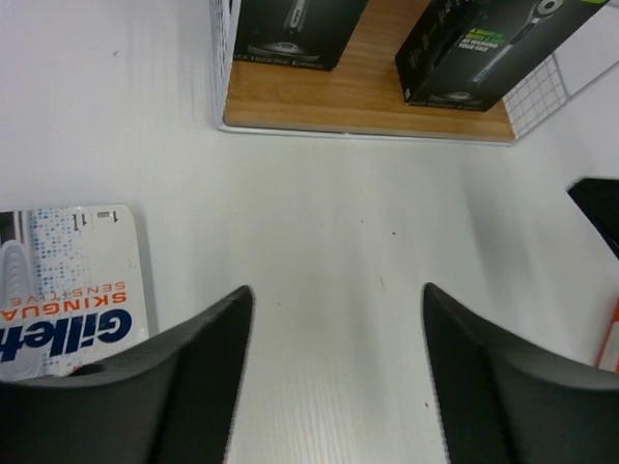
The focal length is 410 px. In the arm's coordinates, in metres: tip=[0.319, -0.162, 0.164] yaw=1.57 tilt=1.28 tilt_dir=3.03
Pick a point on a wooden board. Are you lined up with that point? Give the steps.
Wooden board: pixel (358, 98)
Where the gripper would land if lowered straight down: (259, 344)
Error right in the image ≈ 0.068 m
Error up in the image ≈ 0.214 m
Image right, in the arm's axes = (cos(yaw), sin(yaw)) = (cos(1.57), sin(1.57)) = (0.001, 1.000)
Image up, in the arm's axes = (-sin(yaw), cos(yaw)) = (-1.000, 0.001)
Move = error right * image right + error up * image up = 0.068 * (0.001, 1.000) + 0.214 * (-1.000, 0.001) = (-0.214, 0.068) m
Target = tip + move = (0.319, -0.162) + (-0.214, 0.068) = (0.105, -0.094) m
Distance to move = sqrt((-0.214)^2 + 0.068^2) = 0.225 m
Lined up (within 0.02 m)? 0.225 >= 0.02, so no
